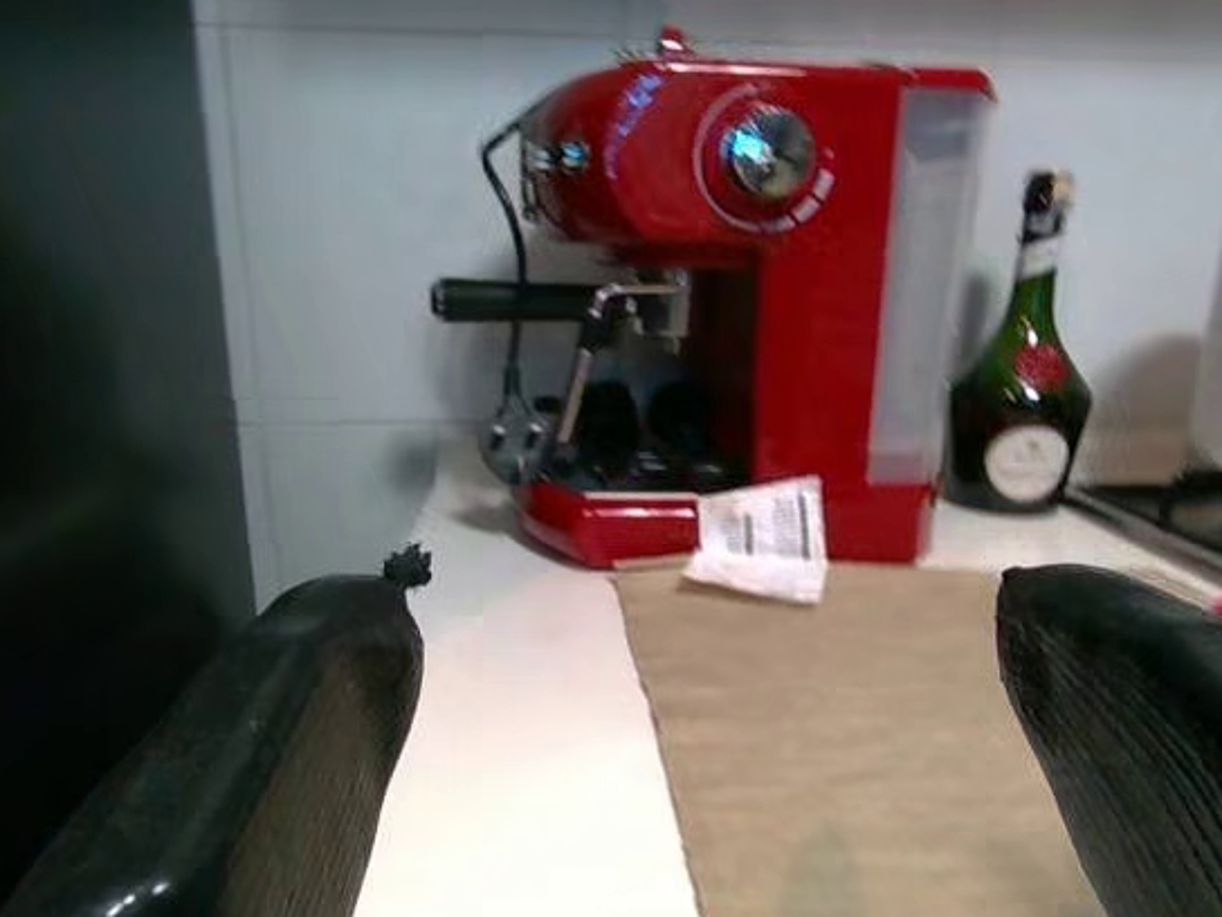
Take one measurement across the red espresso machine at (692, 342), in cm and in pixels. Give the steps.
Actual size ≈ 26.4 cm
Opposite edges: (664, 554), (730, 60)
Size in the image = √((730 - 664)² + (554 - 60)²) = 498 px
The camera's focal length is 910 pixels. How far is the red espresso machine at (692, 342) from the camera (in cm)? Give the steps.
Depth = focal length × actual size / size in the image = 910 × 26.4 / 498 = 48.2 cm
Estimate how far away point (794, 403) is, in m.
0.515
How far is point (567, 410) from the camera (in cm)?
52.1
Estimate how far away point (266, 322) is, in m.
0.688
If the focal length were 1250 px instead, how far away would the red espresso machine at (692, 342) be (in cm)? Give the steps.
Depth = focal length × actual size / size in the image = 1250 × 26.4 / 498 = 66.3 cm
